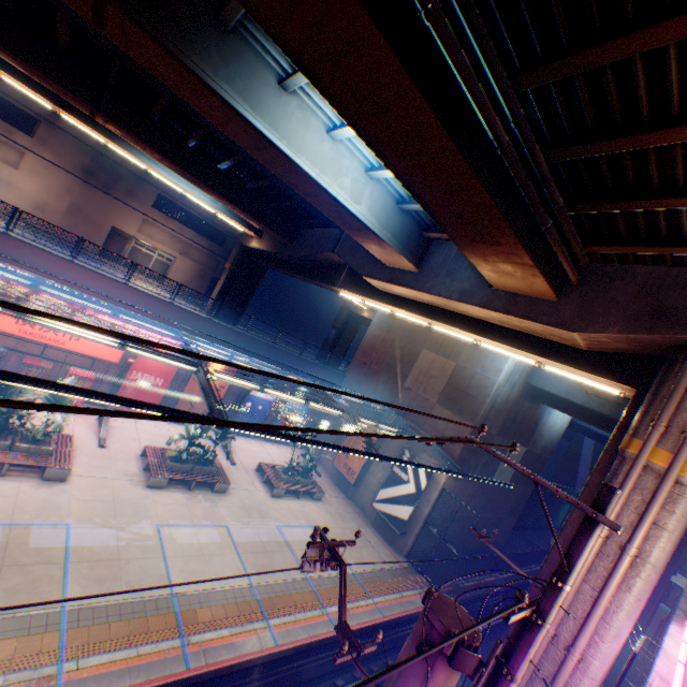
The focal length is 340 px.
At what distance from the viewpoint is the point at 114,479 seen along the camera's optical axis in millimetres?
14898

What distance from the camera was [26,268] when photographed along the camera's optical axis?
13.1 metres

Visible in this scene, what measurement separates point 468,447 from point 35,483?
20.9m

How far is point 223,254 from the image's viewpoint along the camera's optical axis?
134ft

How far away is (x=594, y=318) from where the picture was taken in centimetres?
898

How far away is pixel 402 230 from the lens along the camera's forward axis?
1284 centimetres

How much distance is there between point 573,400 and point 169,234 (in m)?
39.7

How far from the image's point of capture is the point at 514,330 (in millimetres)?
11836

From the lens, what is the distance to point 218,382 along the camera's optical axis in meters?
23.2

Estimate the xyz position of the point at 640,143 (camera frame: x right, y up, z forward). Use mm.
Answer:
(4975, 3356, 5758)

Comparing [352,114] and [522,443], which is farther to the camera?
[522,443]

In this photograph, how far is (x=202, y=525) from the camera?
14891 mm

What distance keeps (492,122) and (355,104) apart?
238 centimetres

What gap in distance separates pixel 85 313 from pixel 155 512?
10.9 m

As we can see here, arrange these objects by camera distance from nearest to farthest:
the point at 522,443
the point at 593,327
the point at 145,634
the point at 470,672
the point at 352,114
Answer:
1. the point at 470,672
2. the point at 352,114
3. the point at 593,327
4. the point at 145,634
5. the point at 522,443

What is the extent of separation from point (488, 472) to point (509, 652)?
71.3 feet

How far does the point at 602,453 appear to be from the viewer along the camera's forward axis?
905cm

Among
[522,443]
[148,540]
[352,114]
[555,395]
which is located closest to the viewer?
[352,114]

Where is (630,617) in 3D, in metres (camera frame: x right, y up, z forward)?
(6.22, -5.94, 7.44)

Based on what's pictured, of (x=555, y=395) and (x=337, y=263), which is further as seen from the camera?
(x=555, y=395)

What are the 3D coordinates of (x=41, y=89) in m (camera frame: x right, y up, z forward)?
(-15.64, 13.14, 17.78)

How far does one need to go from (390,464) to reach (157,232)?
109 ft

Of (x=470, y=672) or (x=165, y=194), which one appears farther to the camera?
(x=165, y=194)
